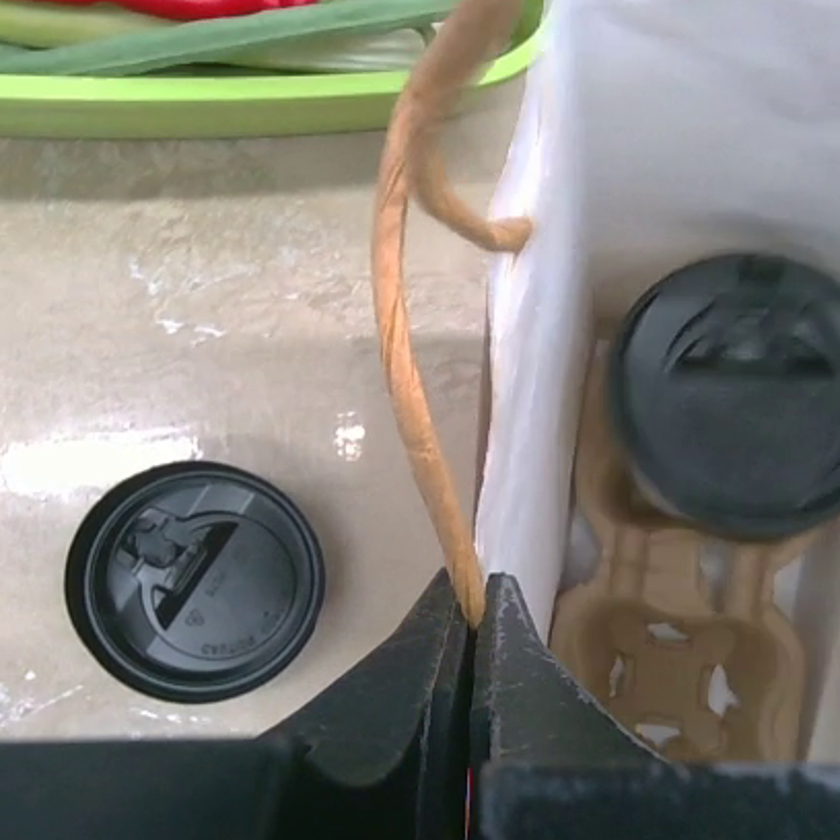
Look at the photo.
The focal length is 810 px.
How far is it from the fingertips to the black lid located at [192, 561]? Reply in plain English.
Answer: 0.211 m.
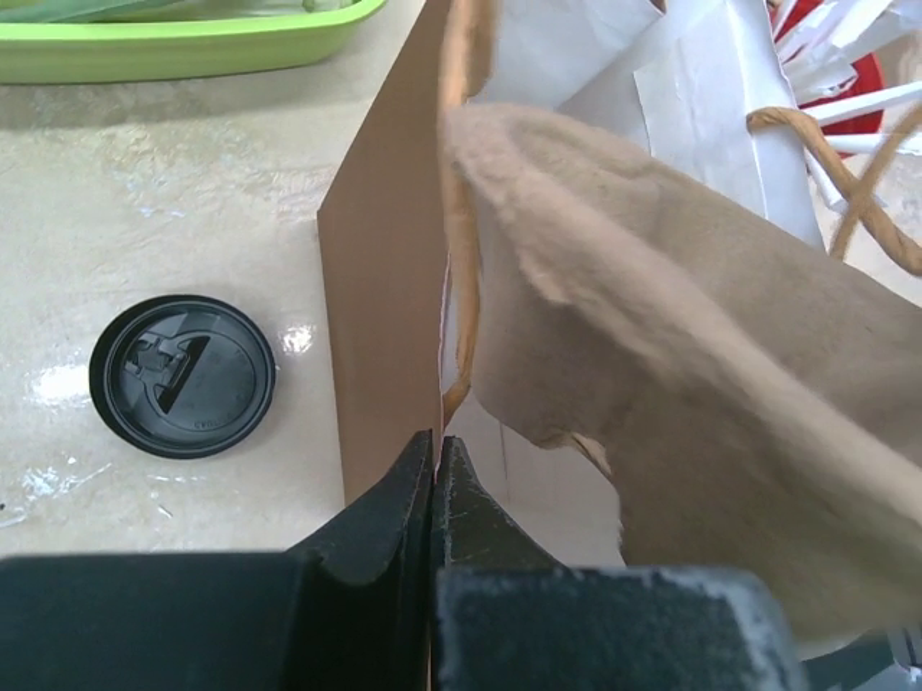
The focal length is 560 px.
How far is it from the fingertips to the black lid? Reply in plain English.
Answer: 0.236 m.
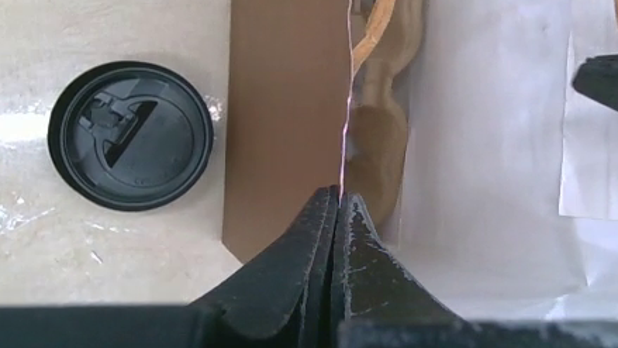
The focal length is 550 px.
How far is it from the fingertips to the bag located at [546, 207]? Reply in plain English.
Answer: 0.124 m.
